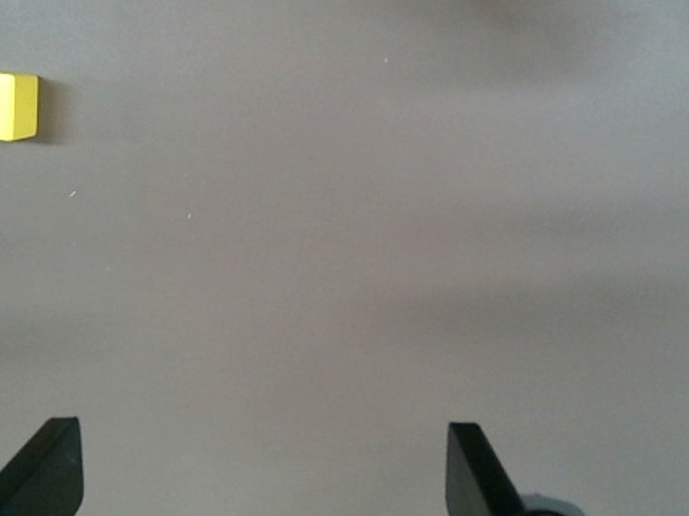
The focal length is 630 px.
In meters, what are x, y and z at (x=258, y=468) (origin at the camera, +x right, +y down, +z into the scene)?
(-0.081, 0.196, 0.594)

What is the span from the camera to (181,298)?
542 millimetres

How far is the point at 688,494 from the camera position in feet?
2.108

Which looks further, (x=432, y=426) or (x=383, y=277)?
(x=432, y=426)

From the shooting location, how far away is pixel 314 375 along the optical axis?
57.3 centimetres

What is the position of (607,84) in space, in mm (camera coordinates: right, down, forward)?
(222, -147, 526)

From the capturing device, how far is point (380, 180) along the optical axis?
0.531 meters

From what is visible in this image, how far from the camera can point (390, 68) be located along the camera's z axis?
1.661 feet

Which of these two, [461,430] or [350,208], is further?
[350,208]

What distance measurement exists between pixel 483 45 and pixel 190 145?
0.841ft

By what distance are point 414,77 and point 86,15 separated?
270mm

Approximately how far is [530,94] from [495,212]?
0.105 metres

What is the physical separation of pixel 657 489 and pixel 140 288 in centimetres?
53.1

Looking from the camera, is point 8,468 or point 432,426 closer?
point 8,468

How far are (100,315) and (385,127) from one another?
296mm

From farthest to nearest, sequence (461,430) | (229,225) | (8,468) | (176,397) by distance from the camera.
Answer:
(176,397)
(229,225)
(461,430)
(8,468)

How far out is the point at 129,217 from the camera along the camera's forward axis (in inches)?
20.44

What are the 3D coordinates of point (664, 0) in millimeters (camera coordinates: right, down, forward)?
(265, -214, 512)

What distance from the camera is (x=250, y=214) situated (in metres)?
0.528

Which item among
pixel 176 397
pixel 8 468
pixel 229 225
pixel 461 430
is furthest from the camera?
pixel 176 397

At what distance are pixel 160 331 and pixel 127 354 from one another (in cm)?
3.6

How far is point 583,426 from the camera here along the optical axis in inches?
24.10

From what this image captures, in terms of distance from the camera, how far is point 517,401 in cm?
59.8
